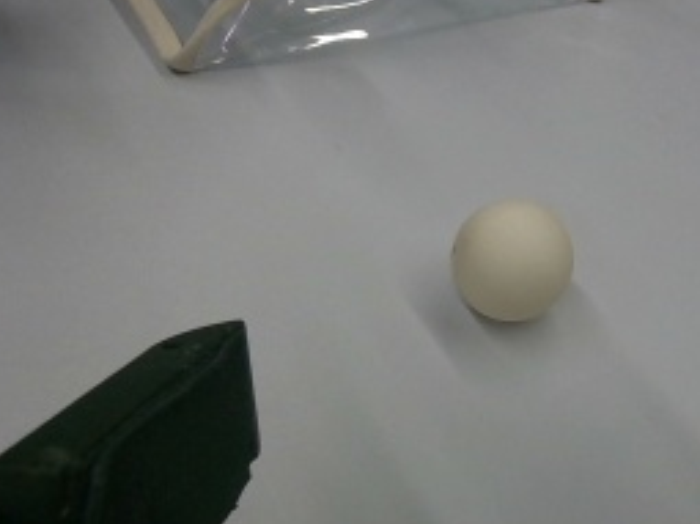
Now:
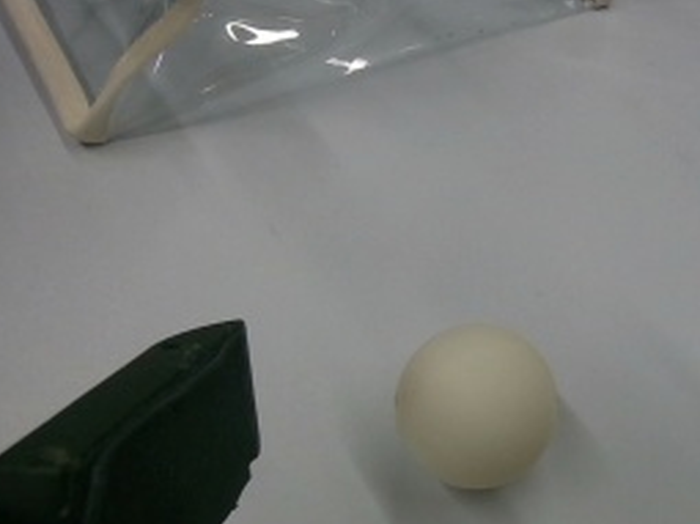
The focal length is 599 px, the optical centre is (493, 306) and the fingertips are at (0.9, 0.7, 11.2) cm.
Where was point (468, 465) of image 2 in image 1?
[501, 296]
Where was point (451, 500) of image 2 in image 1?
[482, 331]
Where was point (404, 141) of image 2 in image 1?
[439, 89]
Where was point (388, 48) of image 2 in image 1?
[422, 17]
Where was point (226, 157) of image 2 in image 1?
[292, 92]
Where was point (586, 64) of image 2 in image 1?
[583, 43]
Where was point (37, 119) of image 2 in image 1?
[133, 49]
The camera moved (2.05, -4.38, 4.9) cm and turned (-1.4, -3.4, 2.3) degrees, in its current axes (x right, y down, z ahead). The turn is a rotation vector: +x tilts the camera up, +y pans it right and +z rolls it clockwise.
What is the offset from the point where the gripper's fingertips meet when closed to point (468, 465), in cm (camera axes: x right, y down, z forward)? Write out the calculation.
Same point in image 1: (501, 296)
Lens distortion: small
With the camera's turn undone = (501, 296) rotated by (1.4, 3.4, -2.3) degrees = (536, 280)
Parallax in y = 280 − 465 = -185 px
Pixels from centre = 280 − 306 = -26 px
Depth = (focal length × move down − pixels from centre × move ahead) / parallax = (599 × (-4.38) − (-26) × 4.9) / (-185) = (-2623.62 − (-127.4)) / (-185) = -2496.22 / (-185) = 13.5 cm
Right of the camera = (x − centre x) × depth / focal length = (468 − 493) × 13.5 / 599 = -0.6 cm
Down from the camera = (y − centre y) × depth / focal length = (465 − 306) × 13.5 / 599 = 3.6 cm
Offset = (right, down, depth) − fingertips = (-0.6, 3.6, 13.5) − (0.9, 0.7, 11.2) = (-1.5, 2.9, 2.3) cm
Is that point where the fingertips would close? no
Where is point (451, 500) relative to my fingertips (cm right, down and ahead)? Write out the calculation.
Same point in image 1: (482, 331)
Lens distortion: small
With the camera's turn undone = (482, 331) rotated by (1.4, 3.4, -2.3) degrees = (518, 316)
Parallax in y = 316 − 500 = -184 px
Pixels from centre = 316 − 306 = 10 px
Depth = (focal length × move down − pixels from centre × move ahead) / parallax = (599 × (-4.38) − 10 × 4.9) / (-184) = (-2623.62 − 49) / (-184) = -2672.62 / (-184) = 14.5 cm
Right of the camera = (x − centre x) × depth / focal length = (451 − 493) × 14.5 / 599 = -1.0 cm
Down from the camera = (y − centre y) × depth / focal length = (500 − 306) × 14.5 / 599 = 4.7 cm
Offset = (right, down, depth) − fingertips = (-1.0, 4.7, 14.5) − (0.9, 0.7, 11.2) = (-1.9, 4.0, 3.3) cm
Is that point where the fingertips would close? no
